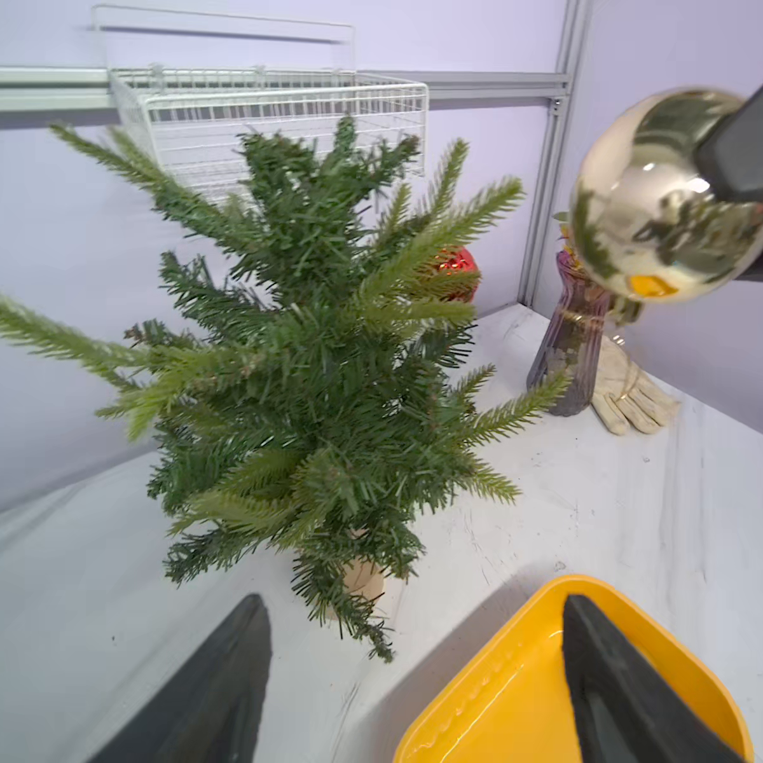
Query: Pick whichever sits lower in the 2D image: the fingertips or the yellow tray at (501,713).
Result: The yellow tray at (501,713) is lower in the 2D image.
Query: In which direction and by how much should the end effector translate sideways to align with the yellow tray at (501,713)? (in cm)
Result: Estimate: 6.6 cm to the right.
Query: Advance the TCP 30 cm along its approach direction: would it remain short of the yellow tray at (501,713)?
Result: no
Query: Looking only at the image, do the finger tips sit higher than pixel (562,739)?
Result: Yes.
